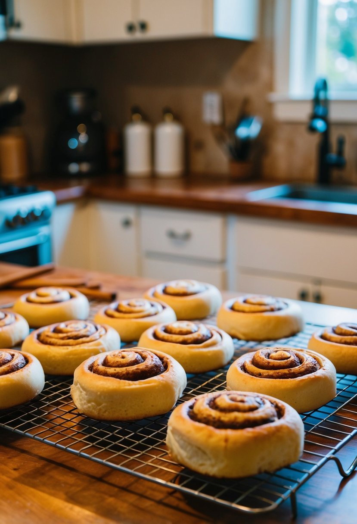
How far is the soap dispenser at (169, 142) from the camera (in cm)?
332.4
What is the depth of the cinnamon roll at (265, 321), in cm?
124.1
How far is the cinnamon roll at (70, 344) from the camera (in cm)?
111.1
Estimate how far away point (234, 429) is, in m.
0.76
